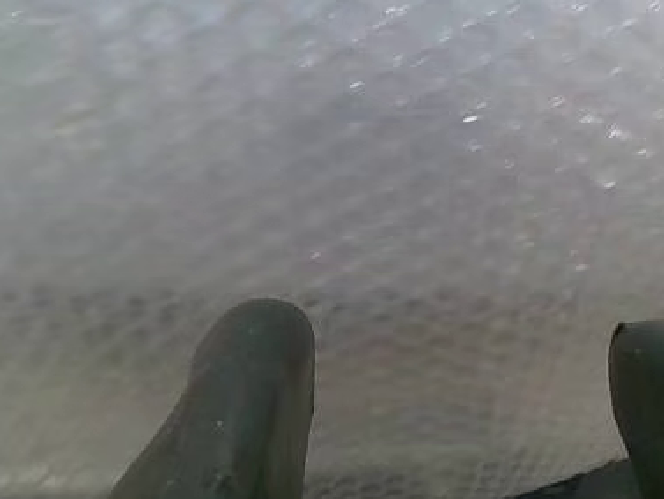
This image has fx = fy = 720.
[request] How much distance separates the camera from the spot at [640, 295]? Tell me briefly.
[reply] About 20.3 cm from the camera.
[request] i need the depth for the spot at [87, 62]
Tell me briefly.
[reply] Close to 13.3 cm.
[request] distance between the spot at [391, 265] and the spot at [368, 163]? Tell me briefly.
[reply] Close to 3.1 cm.
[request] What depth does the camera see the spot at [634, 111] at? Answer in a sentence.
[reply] The spot at [634, 111] sits about 15.9 cm away.
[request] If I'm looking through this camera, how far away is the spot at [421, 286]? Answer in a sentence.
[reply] It's about 18.4 cm away.
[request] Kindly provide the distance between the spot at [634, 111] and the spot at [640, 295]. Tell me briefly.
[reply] Somewhere around 6.6 cm.
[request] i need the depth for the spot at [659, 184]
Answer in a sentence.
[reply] I'd say 17.4 cm.
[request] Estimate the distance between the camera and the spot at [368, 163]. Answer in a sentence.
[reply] I'd say 15.7 cm.
